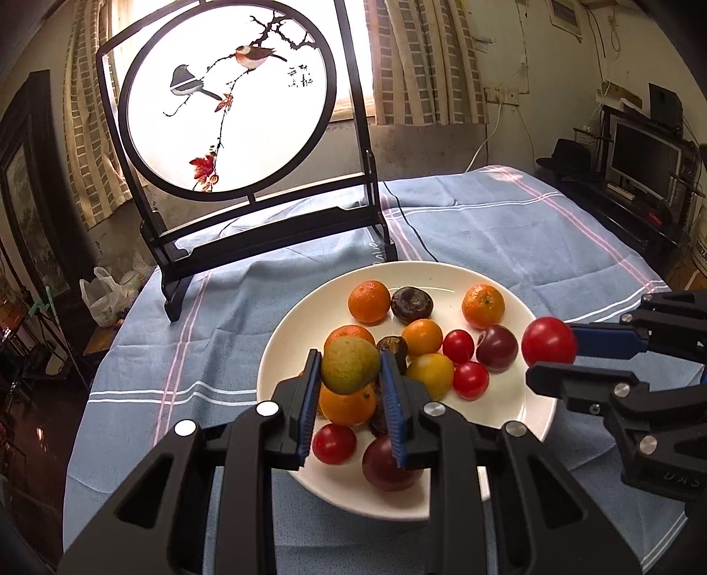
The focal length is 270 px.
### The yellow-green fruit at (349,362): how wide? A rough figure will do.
24 mm

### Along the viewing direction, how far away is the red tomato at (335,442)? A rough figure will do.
165 mm

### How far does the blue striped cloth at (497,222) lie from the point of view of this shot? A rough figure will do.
406 mm

